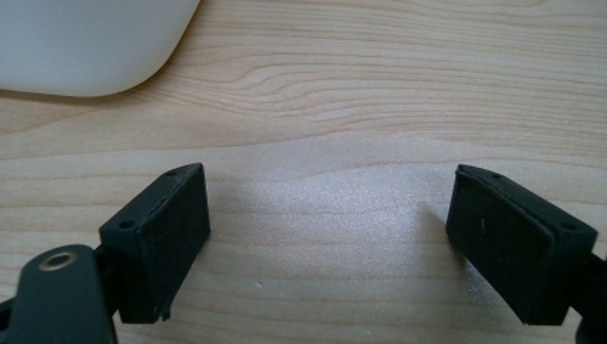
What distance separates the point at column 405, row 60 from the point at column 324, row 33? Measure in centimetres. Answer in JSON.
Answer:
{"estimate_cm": 3.9}
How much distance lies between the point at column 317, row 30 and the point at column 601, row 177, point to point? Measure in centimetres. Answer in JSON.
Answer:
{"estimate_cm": 12.6}
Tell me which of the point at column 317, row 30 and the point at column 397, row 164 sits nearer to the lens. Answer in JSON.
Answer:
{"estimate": "point at column 397, row 164"}
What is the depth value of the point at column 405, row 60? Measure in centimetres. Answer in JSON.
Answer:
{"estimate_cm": 13.5}
